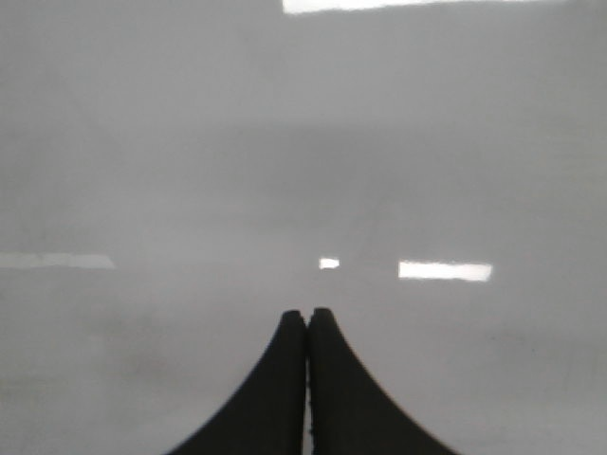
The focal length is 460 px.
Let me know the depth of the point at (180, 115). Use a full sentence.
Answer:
The z-distance from the camera to the point at (180, 115) is 18.7 centimetres.
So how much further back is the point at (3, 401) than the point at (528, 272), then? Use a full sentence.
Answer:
Depth-wise, the point at (3, 401) exceeds the point at (528, 272) by 2.8 centimetres.
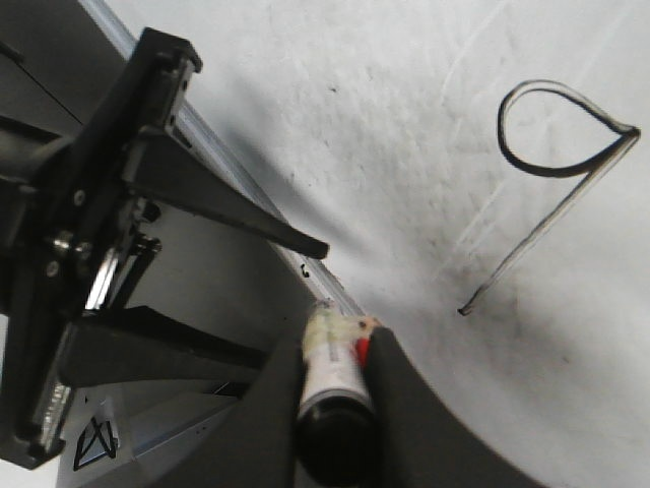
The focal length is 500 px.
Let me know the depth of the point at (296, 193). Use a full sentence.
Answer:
The z-distance from the camera to the point at (296, 193) is 27.8 centimetres.
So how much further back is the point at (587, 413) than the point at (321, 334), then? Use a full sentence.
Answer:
Depth-wise, the point at (587, 413) exceeds the point at (321, 334) by 8.0 centimetres.
